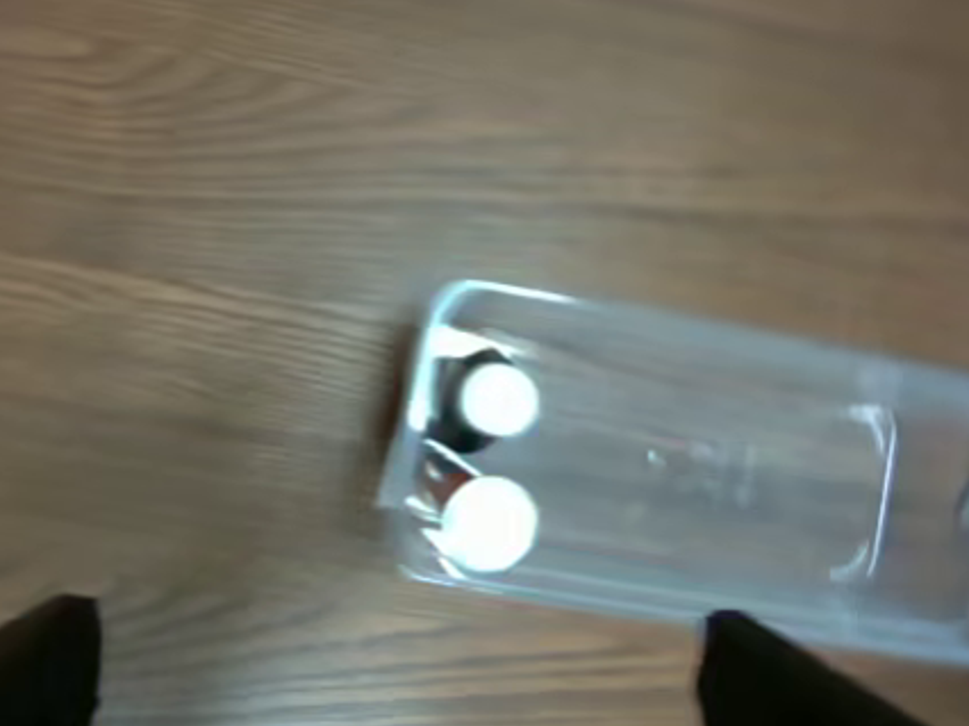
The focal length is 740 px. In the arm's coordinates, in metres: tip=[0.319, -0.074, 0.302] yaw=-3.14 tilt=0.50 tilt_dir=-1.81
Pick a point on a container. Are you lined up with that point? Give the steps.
Container: pixel (765, 474)
Going straight down, the gripper lands at: (320, 451)
Offset right in the image ≈ 0.261 m
Offset up in the image ≈ -0.012 m
Image right, in the arm's axes = (cos(yaw), sin(yaw)) = (cos(-3.14), sin(-3.14)) = (-1.000, -0.002)
Image up, in the arm's axes = (-sin(yaw), cos(yaw)) = (0.002, -1.000)
Move = offset right × image right + offset up × image up = 0.261 × (-1.000, -0.002) + (-0.012) × (0.002, -1.000) = (-0.261, 0.011) m
New position = tip + move = (0.319, -0.074) + (-0.261, 0.011) = (0.058, -0.063) m
Distance to move = √((-0.261)² + 0.011²) = 0.261 m
Lined up (within 0.02 m)? 0.261 ≥ 0.02, so no
